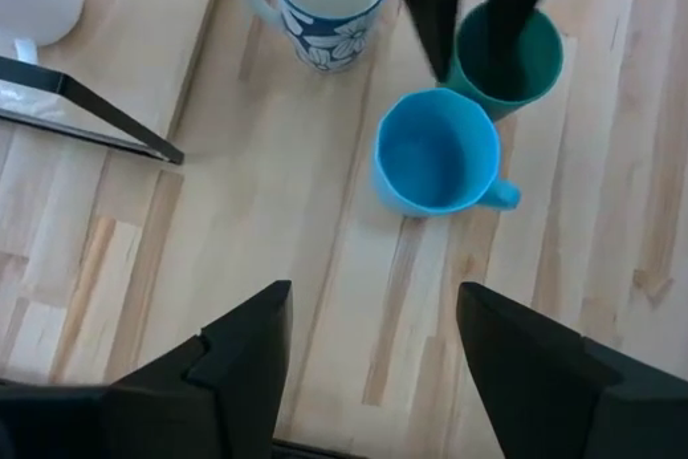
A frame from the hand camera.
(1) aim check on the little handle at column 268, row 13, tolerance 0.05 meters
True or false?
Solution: false
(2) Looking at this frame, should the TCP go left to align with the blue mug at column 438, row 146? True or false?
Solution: false
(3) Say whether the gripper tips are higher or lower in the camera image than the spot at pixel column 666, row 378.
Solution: higher
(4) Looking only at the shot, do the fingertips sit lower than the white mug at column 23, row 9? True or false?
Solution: true
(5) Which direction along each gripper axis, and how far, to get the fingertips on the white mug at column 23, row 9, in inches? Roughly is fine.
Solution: 9 inches to the left, 4 inches up and 9 inches forward
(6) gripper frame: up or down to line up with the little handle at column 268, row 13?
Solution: up
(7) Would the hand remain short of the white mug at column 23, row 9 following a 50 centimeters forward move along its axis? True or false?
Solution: false
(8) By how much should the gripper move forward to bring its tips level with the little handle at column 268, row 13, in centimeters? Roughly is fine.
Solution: about 28 centimeters
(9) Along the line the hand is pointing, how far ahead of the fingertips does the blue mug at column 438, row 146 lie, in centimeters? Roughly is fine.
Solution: about 28 centimeters
